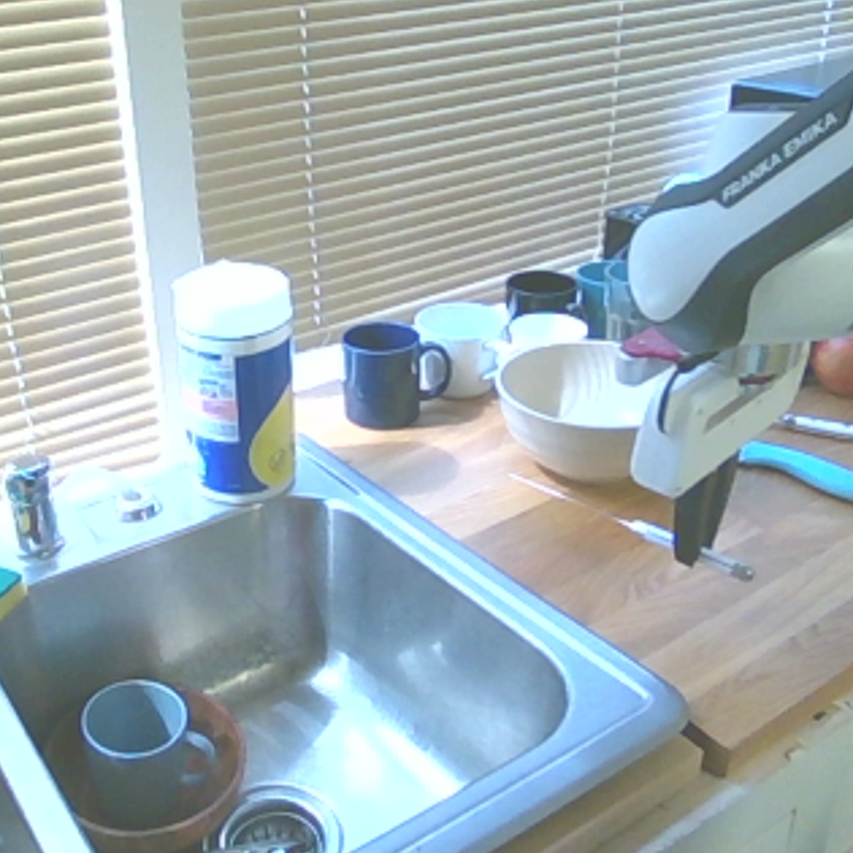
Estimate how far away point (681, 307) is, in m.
0.601
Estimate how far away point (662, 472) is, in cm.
71.6
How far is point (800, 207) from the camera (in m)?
0.522
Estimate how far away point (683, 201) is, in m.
0.600
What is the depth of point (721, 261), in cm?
57.2
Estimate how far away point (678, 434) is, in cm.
70.5
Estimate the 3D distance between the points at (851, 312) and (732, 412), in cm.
16.3
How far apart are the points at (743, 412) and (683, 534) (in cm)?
10.8
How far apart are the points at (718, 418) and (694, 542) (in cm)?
11.6
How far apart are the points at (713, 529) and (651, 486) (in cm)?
13.1
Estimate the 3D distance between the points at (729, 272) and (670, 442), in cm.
17.4
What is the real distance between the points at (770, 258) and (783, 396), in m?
0.318
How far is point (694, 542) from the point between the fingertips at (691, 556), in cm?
2.7
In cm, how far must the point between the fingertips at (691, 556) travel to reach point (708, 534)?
2.9
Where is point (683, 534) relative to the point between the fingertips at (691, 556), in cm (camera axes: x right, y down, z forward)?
-1.3, -2.0, -1.8
